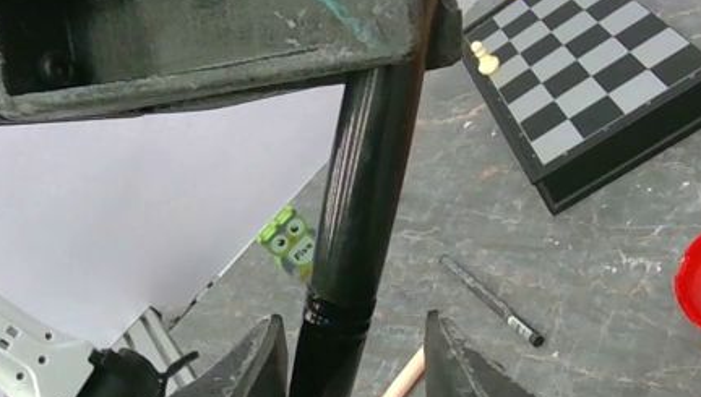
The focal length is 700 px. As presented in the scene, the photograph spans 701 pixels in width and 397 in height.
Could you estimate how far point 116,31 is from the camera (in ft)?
0.457

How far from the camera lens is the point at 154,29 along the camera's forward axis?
0.135 m

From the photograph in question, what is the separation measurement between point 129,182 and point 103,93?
0.757 metres

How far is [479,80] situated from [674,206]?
0.265 metres

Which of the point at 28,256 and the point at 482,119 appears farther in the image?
the point at 28,256

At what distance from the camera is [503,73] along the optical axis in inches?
26.85

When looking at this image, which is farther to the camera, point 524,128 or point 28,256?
point 28,256

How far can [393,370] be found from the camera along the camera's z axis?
21.77 inches

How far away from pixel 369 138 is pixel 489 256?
1.523 ft

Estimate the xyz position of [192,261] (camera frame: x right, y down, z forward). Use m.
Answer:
(-0.205, 0.083, 0.914)

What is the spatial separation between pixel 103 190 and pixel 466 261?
47.3 cm

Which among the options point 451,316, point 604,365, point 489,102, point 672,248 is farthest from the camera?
point 489,102

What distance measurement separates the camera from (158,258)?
893 mm

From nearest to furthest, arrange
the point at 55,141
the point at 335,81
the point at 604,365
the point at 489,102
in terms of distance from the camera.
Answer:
the point at 335,81 → the point at 604,365 → the point at 489,102 → the point at 55,141

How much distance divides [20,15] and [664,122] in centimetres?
49.1

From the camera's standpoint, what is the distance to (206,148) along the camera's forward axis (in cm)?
89.0

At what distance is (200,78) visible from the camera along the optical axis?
0.424 ft

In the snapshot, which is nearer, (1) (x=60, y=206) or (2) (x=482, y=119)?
(2) (x=482, y=119)

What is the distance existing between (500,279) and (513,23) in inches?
12.44

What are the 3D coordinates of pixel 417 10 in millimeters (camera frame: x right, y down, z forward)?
(11, -31, 119)

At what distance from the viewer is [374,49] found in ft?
0.392

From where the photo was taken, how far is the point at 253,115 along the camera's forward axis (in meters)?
0.907

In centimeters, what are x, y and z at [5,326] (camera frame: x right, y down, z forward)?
(-25.1, 9.4, 50.7)
